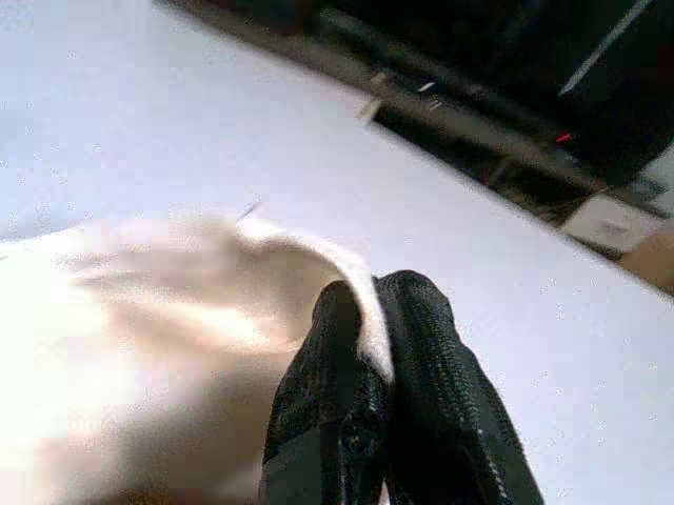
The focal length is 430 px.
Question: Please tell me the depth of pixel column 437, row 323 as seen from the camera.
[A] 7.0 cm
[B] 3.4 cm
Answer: A

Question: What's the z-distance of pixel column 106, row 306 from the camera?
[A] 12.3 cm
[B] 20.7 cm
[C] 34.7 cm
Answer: A

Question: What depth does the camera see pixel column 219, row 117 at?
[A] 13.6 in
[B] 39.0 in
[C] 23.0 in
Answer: A

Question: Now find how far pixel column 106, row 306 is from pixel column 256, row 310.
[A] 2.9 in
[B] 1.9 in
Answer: B

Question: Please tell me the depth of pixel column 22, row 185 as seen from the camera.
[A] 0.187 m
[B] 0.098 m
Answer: A

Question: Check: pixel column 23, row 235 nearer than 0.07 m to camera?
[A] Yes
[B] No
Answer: B

